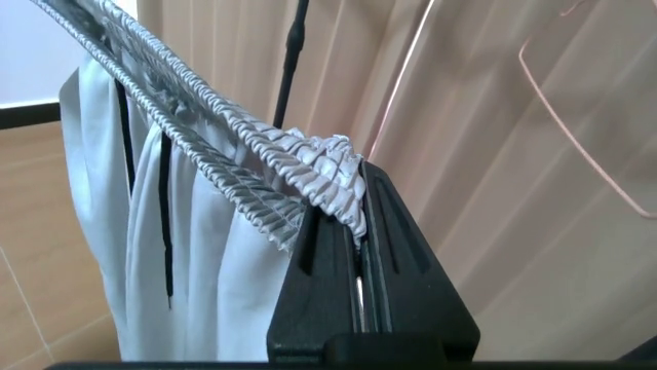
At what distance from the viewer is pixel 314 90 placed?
952mm

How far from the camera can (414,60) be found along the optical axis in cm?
74.5

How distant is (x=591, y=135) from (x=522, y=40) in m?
0.220

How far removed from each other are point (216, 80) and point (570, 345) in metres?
1.297

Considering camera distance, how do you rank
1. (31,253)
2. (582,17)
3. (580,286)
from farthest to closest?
(31,253)
(580,286)
(582,17)

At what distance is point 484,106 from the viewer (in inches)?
27.68

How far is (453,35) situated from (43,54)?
5.589 ft

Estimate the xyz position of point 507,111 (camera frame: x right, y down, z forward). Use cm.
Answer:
(36.9, -15.6, 68.0)

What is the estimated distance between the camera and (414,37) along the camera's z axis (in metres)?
0.732

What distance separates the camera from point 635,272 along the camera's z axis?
0.668 m

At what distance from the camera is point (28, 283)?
0.955 metres

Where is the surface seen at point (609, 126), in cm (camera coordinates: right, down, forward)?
(51.2, -11.0, 60.0)

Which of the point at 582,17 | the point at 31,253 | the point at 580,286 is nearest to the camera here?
the point at 582,17

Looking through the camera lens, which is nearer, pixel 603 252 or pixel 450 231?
pixel 603 252

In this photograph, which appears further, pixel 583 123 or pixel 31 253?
pixel 31 253

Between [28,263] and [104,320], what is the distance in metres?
0.321

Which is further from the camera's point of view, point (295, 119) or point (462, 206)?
point (295, 119)

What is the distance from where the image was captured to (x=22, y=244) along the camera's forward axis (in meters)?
1.035

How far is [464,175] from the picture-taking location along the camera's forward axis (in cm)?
78.1

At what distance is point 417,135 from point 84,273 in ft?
3.435

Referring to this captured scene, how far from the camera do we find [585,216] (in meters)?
0.676

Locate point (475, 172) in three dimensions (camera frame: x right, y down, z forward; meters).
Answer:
(0.341, -0.035, 0.765)

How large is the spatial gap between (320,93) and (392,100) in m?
0.213
